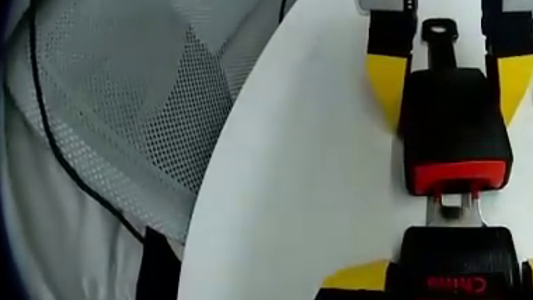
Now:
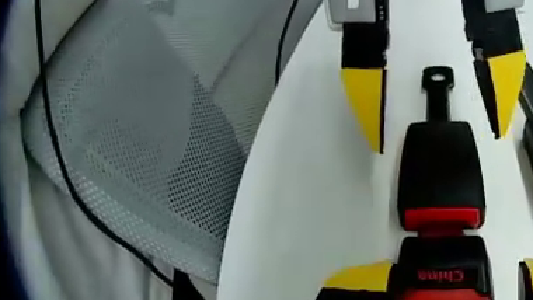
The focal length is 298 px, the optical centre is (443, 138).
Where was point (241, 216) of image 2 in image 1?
[222, 168]
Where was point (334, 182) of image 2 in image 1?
[327, 132]
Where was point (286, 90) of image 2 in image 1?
[286, 39]
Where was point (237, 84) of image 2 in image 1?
[236, 36]
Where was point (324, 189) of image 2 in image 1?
[315, 140]
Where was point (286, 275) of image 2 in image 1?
[263, 235]
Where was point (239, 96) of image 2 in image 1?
[236, 48]
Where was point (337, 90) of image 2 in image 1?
[340, 39]
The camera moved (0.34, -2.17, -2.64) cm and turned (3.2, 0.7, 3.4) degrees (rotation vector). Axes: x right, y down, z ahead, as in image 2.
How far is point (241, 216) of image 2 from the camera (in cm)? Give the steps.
In image 1: (222, 168)
Lens distortion: too large to triangulate
Depth by eye ≈ 18.4 cm
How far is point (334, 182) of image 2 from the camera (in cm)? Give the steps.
In image 1: (327, 132)
Lens distortion: too large to triangulate
Depth by eye ≈ 20.6 cm
